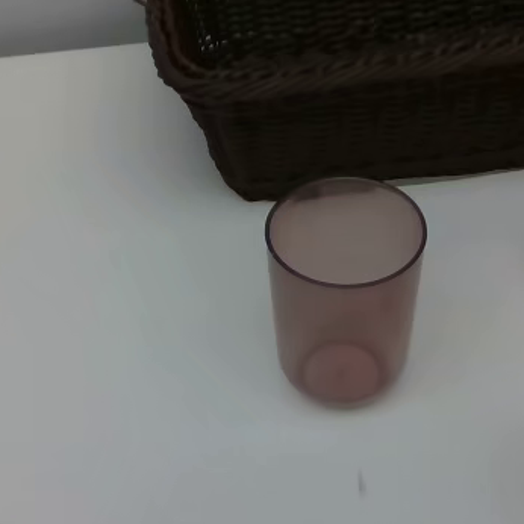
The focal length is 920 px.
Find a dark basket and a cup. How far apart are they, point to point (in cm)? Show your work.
Dark basket: at (315, 67), depth ≈ 46.5 cm
Cup: at (346, 237), depth ≈ 42.8 cm
Gap across the image ≈ 8.9 cm
Depth gap = 46.5 - 42.8 = 3.7 cm
Total distance = √(gap across the image² + depth gap²) = √(8.9² + 3.7²) = 9.6 cm
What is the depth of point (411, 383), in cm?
46.6
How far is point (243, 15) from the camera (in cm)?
63.8
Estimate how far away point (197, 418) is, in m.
0.456
